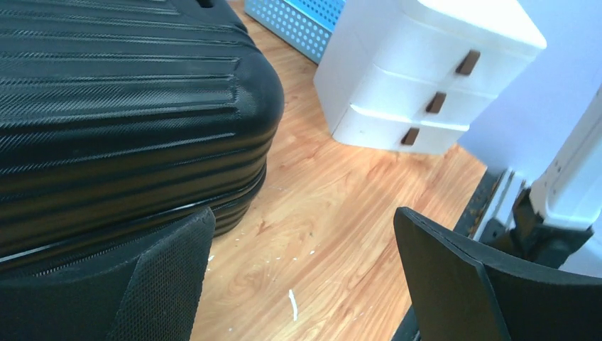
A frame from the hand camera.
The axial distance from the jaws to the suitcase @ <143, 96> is 0.074 m.
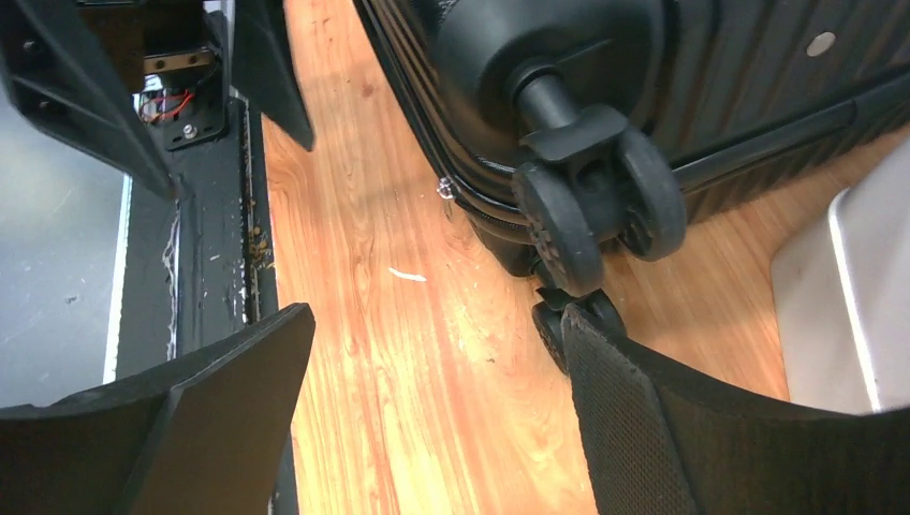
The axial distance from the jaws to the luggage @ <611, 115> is 0.046 m.
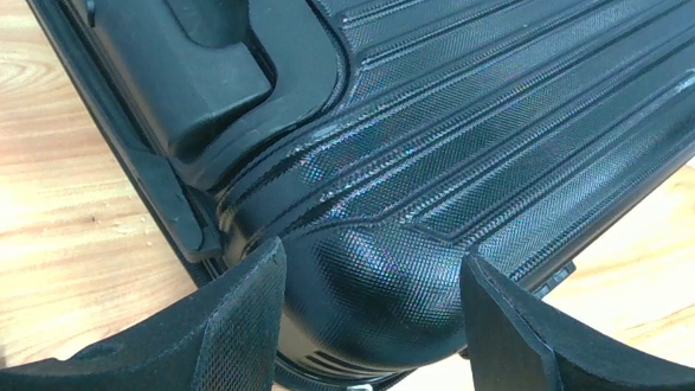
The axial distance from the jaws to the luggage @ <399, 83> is 0.076 m.
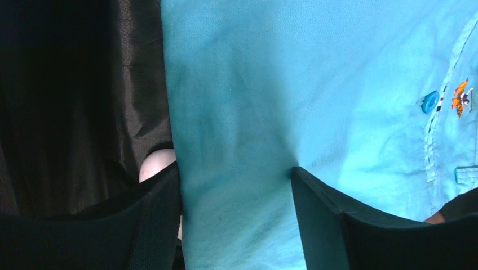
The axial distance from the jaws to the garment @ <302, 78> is 0.017 m.
